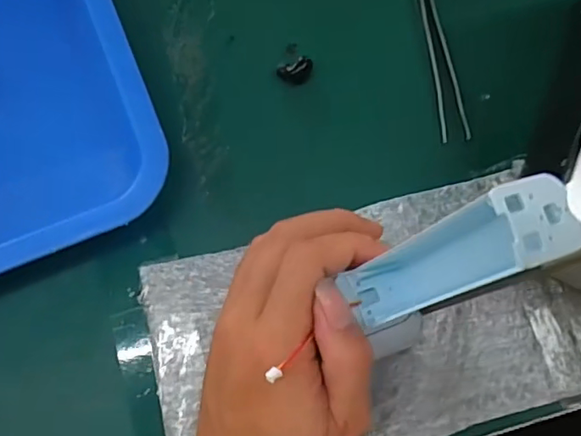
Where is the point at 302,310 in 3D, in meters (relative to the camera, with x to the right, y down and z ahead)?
(0.005, 0.037, 0.230)

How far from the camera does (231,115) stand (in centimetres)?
34.3

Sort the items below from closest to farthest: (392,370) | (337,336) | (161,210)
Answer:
(337,336) < (392,370) < (161,210)

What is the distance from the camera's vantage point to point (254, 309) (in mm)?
240

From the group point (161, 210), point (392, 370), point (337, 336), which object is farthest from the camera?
point (161, 210)

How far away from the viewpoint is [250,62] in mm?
350

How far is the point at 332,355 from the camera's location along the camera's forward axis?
228 mm

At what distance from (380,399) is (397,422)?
0.014 metres

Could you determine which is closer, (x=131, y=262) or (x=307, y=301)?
(x=307, y=301)

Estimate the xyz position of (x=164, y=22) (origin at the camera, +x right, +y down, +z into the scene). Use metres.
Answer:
(-0.077, -0.121, 0.357)

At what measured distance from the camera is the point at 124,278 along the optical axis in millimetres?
318

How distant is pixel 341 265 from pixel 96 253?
15.4 cm

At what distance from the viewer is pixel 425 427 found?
29.0 centimetres

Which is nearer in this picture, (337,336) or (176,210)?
(337,336)

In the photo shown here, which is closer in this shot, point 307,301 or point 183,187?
point 307,301

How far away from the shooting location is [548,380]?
304 mm

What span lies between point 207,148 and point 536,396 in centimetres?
22.4

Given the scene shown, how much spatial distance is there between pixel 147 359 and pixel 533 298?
212 millimetres

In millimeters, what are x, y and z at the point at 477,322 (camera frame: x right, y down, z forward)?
(99, 56, 308)

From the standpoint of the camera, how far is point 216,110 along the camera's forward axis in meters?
0.344

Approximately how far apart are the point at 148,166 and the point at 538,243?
0.199 m

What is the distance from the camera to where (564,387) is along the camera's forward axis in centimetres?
30.4

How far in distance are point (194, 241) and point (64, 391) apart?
0.106 m
